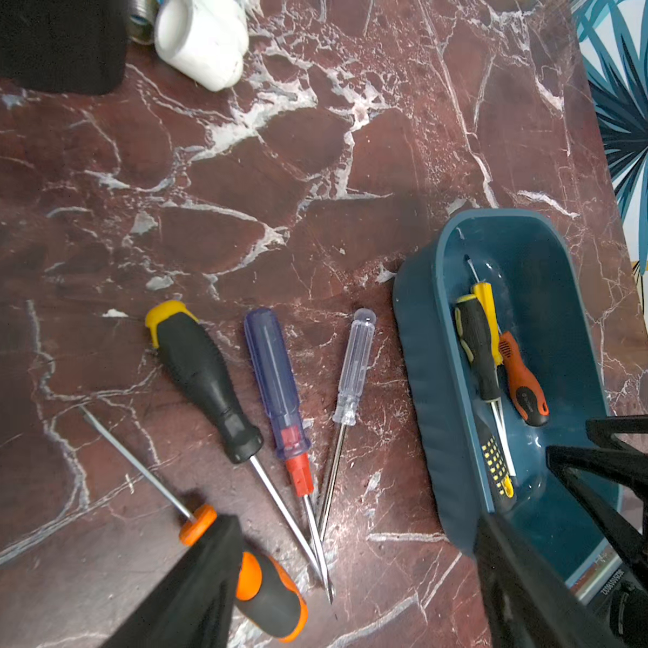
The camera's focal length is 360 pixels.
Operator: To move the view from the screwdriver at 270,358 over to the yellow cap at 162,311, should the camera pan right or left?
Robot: left
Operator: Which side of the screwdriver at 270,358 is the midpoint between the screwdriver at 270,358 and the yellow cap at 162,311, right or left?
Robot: left
